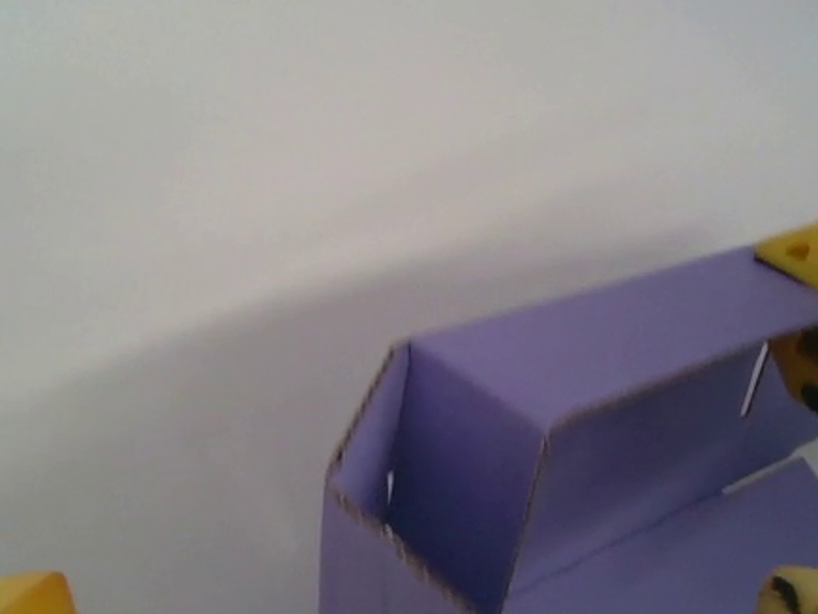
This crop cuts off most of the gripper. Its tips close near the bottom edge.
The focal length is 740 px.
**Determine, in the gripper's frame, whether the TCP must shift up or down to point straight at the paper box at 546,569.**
Down.

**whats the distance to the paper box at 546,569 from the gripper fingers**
About 0.146 meters.

